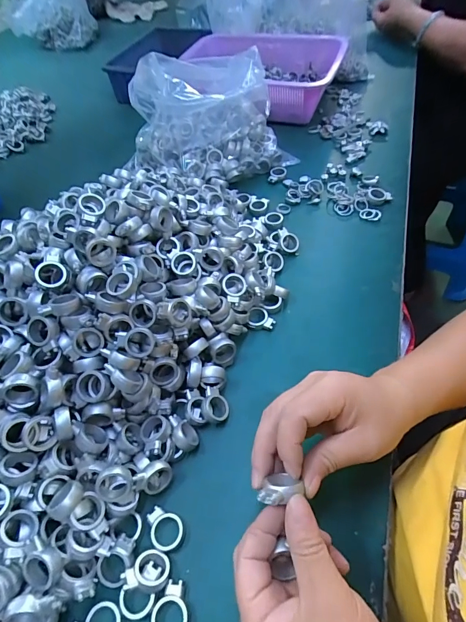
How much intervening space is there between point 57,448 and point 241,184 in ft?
1.400

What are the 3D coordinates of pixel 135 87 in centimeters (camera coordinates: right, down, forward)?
(-12.7, -29.0, 46.5)

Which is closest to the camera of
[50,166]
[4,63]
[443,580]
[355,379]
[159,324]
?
[443,580]

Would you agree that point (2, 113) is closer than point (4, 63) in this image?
Yes

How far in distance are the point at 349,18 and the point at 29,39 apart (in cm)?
85.9

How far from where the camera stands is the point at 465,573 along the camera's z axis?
178 millimetres

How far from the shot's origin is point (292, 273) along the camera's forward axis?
0.440 m

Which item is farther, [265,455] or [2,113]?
[2,113]

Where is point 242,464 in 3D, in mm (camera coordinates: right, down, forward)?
(9, 136, 318)

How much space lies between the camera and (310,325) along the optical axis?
1.311ft

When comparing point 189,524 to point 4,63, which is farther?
point 4,63

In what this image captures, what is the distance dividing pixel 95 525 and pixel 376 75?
0.819 metres

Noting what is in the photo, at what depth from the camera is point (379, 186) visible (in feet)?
1.658

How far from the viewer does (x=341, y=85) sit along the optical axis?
2.194 feet

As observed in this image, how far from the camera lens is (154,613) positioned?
0.819 feet

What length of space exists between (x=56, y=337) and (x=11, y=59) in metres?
1.031

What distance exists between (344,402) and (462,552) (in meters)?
0.094

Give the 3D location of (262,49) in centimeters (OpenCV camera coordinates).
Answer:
(5.4, -48.5, 66.4)

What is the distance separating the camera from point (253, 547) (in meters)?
0.214

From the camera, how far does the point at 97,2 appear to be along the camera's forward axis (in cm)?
112.0

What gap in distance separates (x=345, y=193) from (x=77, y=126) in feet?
1.910

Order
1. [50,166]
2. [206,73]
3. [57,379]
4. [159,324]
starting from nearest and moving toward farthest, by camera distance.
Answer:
[57,379]
[159,324]
[206,73]
[50,166]

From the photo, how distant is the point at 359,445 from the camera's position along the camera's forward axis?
0.242 meters
